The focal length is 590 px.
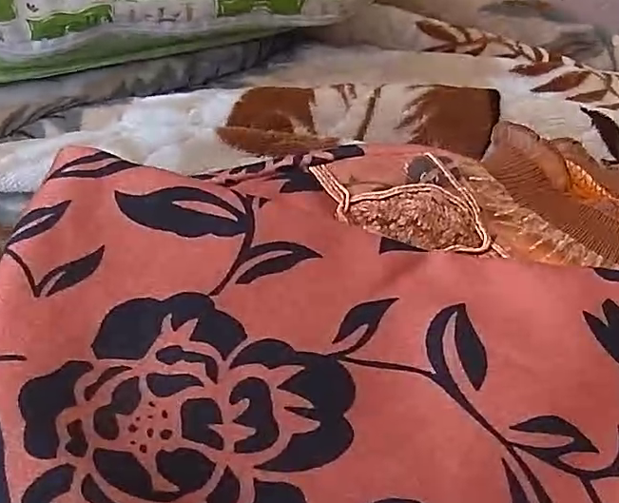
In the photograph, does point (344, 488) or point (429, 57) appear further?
point (429, 57)

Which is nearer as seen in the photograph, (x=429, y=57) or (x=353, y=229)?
(x=353, y=229)

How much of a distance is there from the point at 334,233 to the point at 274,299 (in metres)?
0.038

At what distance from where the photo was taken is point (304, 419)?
0.120m

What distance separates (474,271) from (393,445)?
2.66 inches

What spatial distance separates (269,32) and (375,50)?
0.068 meters

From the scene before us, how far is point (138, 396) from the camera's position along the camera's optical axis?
0.383 feet

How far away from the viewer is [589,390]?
130 millimetres

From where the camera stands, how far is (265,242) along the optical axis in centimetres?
16.5

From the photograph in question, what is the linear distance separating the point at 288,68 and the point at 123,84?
0.096 meters

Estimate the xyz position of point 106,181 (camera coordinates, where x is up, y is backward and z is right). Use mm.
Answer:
(24, -175, -62)

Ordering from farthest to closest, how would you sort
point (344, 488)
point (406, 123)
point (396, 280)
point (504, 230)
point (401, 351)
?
point (406, 123), point (504, 230), point (396, 280), point (401, 351), point (344, 488)

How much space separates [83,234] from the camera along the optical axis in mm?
156

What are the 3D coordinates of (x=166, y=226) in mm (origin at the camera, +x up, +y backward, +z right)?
(8, -164, -40)

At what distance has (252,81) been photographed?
318mm

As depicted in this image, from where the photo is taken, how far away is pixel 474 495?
0.109m

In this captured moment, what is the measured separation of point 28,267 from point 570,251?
173 millimetres

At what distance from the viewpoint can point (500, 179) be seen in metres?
0.217

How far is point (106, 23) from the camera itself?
0.283 metres

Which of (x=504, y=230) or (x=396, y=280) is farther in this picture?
(x=504, y=230)

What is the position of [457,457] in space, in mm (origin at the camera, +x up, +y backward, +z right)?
(-42, -116, 32)

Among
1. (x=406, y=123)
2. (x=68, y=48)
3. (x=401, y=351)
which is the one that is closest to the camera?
(x=401, y=351)

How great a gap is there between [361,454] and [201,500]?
0.114 feet
